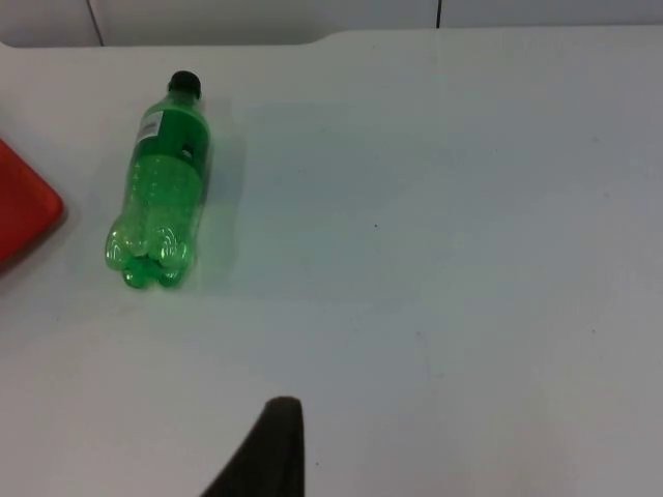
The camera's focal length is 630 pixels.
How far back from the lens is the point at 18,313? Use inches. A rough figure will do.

It's about 19 in away.

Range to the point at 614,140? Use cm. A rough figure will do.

Somewhere near 59 cm.

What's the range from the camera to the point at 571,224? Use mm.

Maybe 522 mm.

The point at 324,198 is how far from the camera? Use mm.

Depth: 552 mm.

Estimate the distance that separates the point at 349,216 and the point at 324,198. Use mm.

roughly 32 mm

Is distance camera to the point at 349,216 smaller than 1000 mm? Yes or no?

Yes

